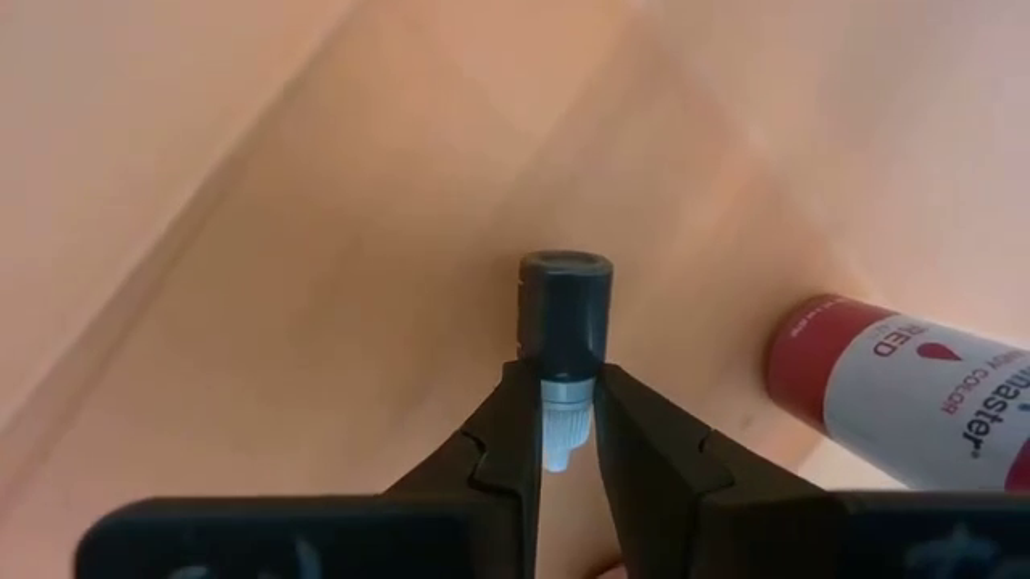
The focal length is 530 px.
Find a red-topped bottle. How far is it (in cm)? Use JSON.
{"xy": [894, 386], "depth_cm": 10.3}
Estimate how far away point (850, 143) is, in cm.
12.6
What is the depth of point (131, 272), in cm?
8.9
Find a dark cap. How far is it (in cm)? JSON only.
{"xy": [565, 306], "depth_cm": 9.4}
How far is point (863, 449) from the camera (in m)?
0.110
